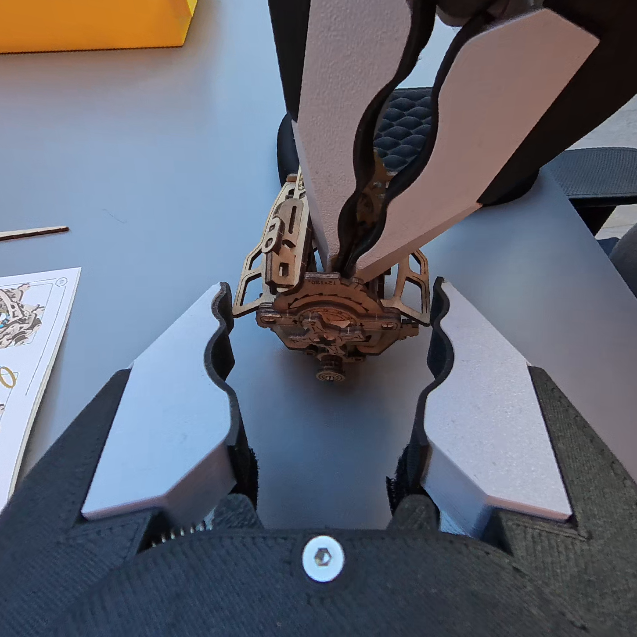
Estimate how far from the lens the point at 437,432 is. Tell me briefly. It's about 7.2cm away.
Looking at this photo, is the point at 278,605 or the point at 89,51 farther from where the picture was taken? Tell me briefly. The point at 89,51 is more distant.
The point at 362,3 is less than 20cm from camera, true? Yes
Determine the distance from the point at 211,526 to the point at 437,432. Tell me briefly. ~5.0cm
Estimate the real-world distance between the point at 430,8 and the point at 303,62. Tell me briefly. approx 3.3cm
Checking: how far is the point at 430,8 from my camera right now? Tell me briefly. It's about 8.5cm away.
How far into the scene is the point at 211,526, counting from the camera? Tell me briefly. The camera is 7.4cm from the point at 211,526.
